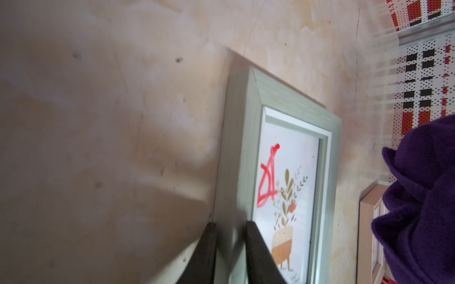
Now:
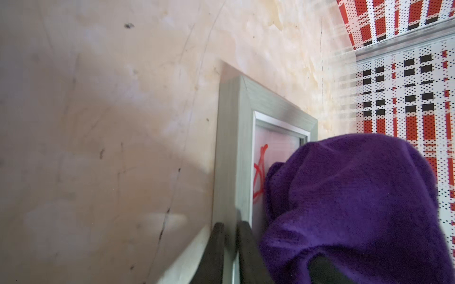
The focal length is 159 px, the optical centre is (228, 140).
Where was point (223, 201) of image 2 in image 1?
moved
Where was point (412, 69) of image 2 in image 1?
out of view
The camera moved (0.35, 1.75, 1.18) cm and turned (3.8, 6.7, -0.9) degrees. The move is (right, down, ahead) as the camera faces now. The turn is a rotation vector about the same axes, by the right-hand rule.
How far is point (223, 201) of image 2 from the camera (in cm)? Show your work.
In image 1: it moved, so can't triangulate
Estimated depth ≈ 9.7 cm
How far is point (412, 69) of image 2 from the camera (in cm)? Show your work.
In image 1: out of view, so can't triangulate
Estimated depth ≈ 50.0 cm
